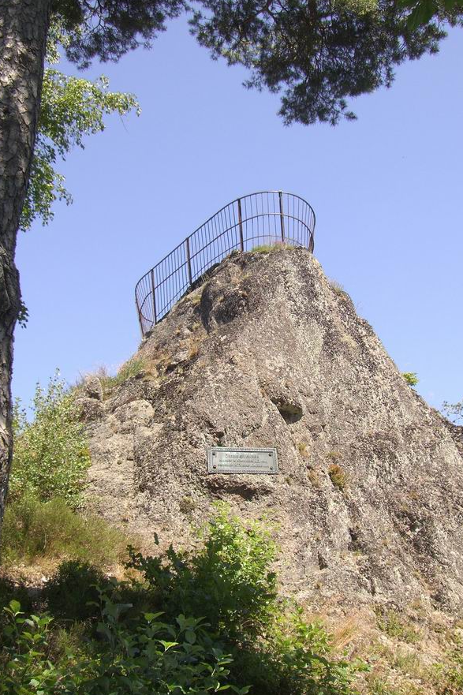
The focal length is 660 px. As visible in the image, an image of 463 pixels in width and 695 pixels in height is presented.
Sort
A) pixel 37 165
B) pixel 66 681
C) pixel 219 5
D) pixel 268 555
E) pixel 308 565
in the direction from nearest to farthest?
pixel 66 681
pixel 268 555
pixel 308 565
pixel 219 5
pixel 37 165

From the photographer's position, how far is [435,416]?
12283 millimetres

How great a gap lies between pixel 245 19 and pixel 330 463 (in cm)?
729

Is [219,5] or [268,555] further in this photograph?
[219,5]

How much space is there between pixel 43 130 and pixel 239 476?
26.8 feet

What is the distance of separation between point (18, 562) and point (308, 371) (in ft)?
19.4

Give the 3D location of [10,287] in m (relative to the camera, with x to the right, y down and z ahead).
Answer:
(-1.52, -0.41, 4.56)

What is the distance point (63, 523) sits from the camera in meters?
7.64

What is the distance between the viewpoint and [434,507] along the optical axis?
1023 centimetres

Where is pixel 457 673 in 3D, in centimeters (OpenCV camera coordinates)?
(256, 369, 739)

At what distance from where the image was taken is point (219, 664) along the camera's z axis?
4673 mm

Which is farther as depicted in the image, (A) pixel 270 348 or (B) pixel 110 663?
(A) pixel 270 348

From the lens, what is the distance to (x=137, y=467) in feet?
31.7

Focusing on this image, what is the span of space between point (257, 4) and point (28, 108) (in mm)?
6587

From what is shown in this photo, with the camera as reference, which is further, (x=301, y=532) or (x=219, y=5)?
(x=219, y=5)

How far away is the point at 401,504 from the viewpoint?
10182 mm

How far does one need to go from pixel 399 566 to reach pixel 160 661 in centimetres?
589

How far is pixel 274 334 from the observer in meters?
11.2

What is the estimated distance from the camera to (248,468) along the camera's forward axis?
364 inches

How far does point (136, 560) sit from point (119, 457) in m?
3.71

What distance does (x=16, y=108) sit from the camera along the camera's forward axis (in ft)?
18.0

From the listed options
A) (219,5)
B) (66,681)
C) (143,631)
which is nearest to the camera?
(66,681)

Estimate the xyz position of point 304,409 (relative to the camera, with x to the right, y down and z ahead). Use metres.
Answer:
(1.18, 1.00, 10.56)
